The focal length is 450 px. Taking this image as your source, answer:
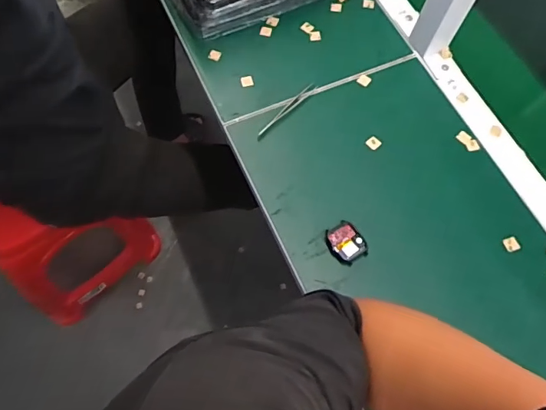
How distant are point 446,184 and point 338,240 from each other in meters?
0.165

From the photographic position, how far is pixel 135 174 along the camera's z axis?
0.773 m

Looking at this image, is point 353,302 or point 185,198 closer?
point 353,302

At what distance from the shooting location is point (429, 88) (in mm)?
625

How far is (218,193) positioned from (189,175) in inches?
3.07

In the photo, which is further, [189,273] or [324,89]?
[189,273]

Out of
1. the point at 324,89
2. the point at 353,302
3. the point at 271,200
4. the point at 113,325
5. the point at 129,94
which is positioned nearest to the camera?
the point at 353,302

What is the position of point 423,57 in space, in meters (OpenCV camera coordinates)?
(0.214, -0.209, 0.646)

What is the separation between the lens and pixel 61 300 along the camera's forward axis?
1.001m

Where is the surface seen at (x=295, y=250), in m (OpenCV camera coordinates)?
(0.026, 0.054, 0.527)

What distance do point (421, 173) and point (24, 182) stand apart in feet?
1.868

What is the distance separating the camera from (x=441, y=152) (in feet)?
1.934

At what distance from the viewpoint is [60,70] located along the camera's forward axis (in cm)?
62.1

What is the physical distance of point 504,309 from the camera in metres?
0.521

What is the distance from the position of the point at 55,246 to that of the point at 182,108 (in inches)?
21.42

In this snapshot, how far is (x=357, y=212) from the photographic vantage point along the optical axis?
1.850 ft

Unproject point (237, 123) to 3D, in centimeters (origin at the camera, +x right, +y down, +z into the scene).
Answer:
(-4.7, -10.7, 58.1)

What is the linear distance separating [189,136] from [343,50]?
729 mm

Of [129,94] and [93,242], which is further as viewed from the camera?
[129,94]

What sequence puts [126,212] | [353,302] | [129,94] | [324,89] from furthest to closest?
[129,94] > [126,212] > [324,89] > [353,302]

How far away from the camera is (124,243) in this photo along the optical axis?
1102 mm

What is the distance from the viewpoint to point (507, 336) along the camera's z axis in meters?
0.509

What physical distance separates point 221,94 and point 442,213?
1.083 ft
